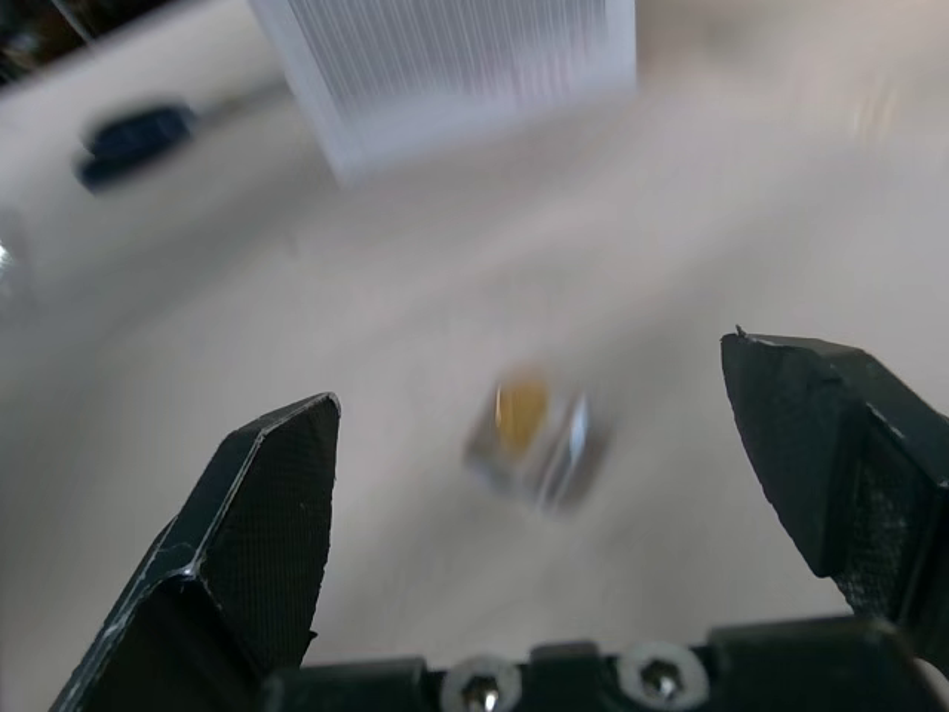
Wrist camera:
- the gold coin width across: 1.6 cm
